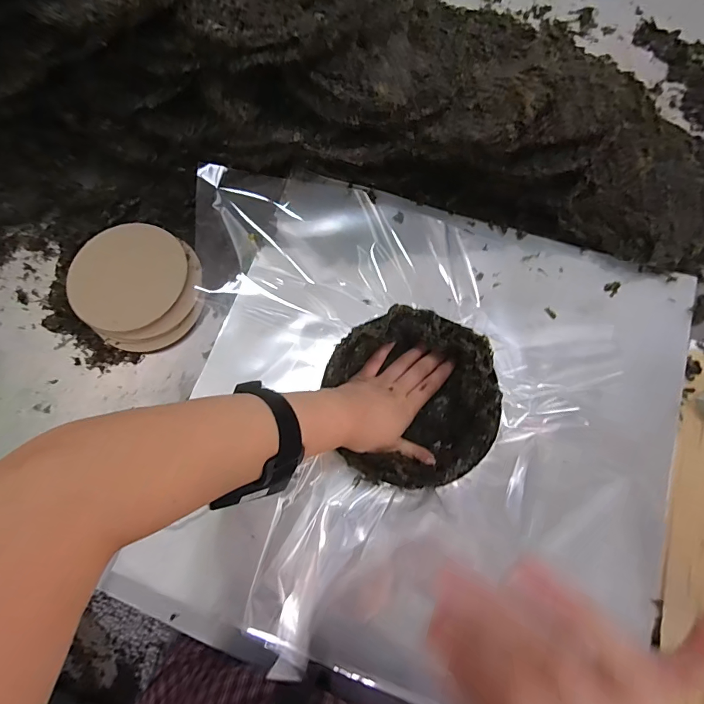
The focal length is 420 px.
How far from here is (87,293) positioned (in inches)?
19.29

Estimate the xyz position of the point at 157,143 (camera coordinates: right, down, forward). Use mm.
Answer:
(-237, -254, 505)

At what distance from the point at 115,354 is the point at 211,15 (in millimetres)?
363

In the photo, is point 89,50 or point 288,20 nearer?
point 288,20

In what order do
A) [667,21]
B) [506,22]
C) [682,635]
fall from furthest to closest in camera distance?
1. [667,21]
2. [506,22]
3. [682,635]

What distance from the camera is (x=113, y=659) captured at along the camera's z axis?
3.258 feet

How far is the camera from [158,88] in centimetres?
45.3

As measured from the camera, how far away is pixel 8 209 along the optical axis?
535 millimetres

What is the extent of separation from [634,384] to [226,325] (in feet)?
1.51

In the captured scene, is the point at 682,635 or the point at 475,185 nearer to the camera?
the point at 682,635

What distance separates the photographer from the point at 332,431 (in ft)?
1.10

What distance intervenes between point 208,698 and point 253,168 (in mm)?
545

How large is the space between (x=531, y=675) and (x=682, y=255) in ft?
1.64

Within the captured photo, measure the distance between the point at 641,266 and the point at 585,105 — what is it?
189 mm

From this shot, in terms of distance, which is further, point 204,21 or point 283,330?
point 283,330

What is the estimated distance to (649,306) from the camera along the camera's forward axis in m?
0.49

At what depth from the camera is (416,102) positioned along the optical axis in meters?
0.42

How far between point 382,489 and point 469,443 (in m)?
0.09

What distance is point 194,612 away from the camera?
0.41 metres

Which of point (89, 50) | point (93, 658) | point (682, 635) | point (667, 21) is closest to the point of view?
point (682, 635)

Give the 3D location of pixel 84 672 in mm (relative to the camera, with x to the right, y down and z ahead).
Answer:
(-646, 774, 988)

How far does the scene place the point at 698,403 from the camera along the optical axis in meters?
0.45

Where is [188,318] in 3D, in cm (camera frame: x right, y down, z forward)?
(-19.5, -4.0, 49.5)
